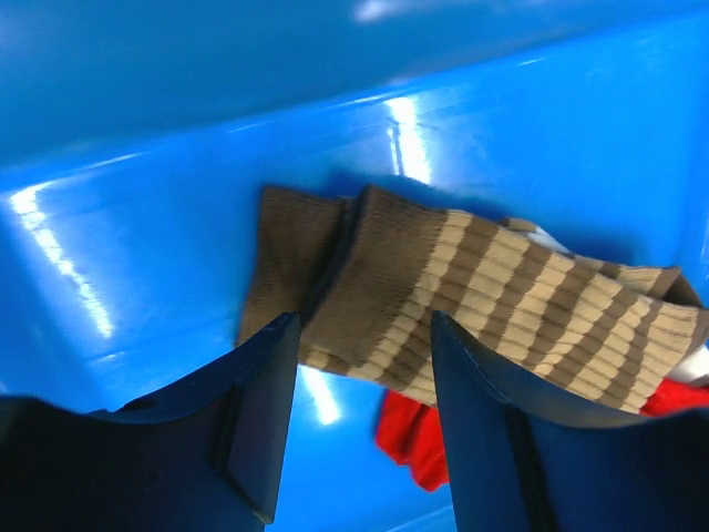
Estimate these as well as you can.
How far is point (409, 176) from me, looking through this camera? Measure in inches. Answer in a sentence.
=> I'd estimate 6.3 in.
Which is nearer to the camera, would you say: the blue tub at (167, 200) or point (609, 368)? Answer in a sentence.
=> Pretty sure it's the blue tub at (167, 200).
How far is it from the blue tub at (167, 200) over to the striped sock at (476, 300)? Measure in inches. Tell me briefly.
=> 4.4 in or so.
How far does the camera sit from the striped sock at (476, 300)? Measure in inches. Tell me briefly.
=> 6.1 in from the camera.
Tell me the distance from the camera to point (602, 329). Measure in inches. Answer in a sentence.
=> I'd say 6.8 in.
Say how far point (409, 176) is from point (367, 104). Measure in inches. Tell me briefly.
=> Best guess: 1.2 in.
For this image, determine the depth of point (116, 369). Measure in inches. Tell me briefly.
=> About 6.4 in.
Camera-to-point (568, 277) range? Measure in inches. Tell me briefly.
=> Approximately 6.3 in.
